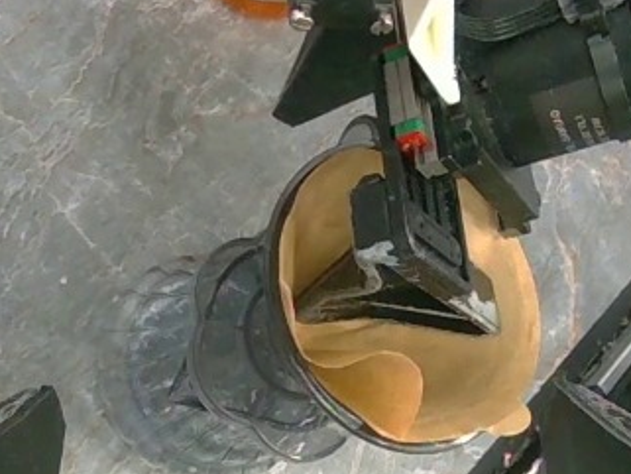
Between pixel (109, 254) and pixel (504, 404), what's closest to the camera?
Pixel (504, 404)
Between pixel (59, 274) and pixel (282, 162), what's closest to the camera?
Pixel (59, 274)
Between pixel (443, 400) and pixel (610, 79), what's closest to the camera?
Pixel (610, 79)
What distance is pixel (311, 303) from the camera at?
30.8 centimetres
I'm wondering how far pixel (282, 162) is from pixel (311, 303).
18.8 centimetres
